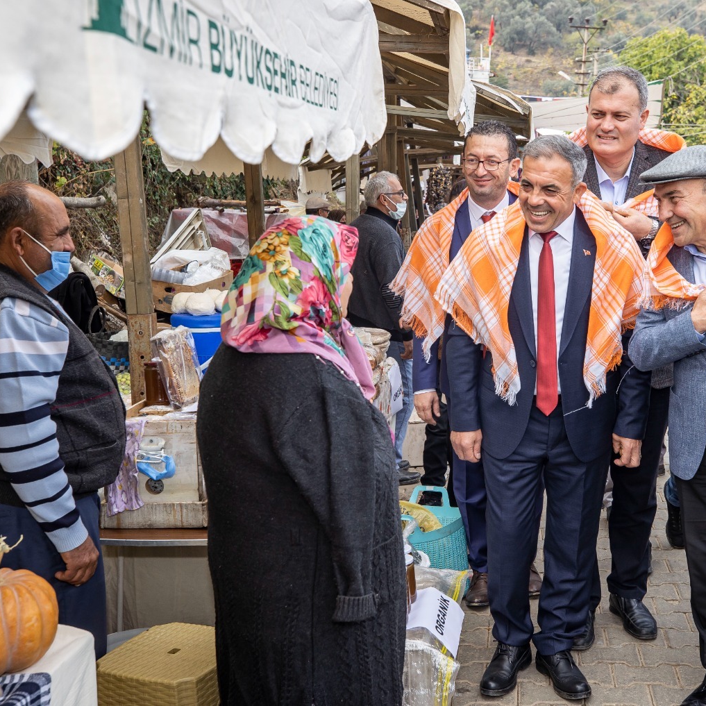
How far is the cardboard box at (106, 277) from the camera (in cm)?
546.1
